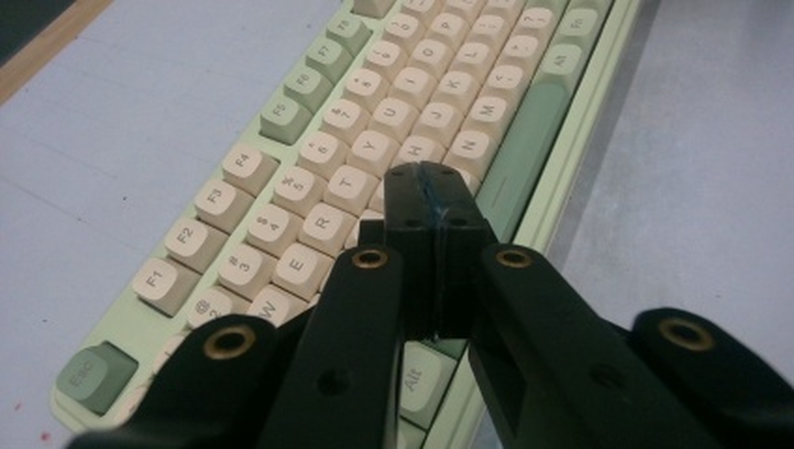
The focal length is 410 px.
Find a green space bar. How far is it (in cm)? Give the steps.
Location: (517, 167)
Edge pixels: (501, 150), (542, 167)
Apparent span = sqrt((542 - 501)^2 + (167 - 150)^2) = 44 px
Actual span ≈ 1.7 cm
Distance = focal length * actual span / apparent span = 410 * 1.7 / 44 = 15.8 cm
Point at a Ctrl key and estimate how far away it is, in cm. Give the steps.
Location: (98, 371)
Edge pixels: (72, 358), (120, 391)
Apparent span = sqrt((120 - 72)^2 + (391 - 358)^2) = 58 px
Actual span ≈ 2.0 cm
Distance = focal length * actual span / apparent span = 410 * 2.0 / 58 = 14.1 cm
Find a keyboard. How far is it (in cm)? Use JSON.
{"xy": [459, 83], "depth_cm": 17.5}
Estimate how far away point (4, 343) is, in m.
0.198
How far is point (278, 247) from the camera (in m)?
0.154
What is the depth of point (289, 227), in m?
0.156
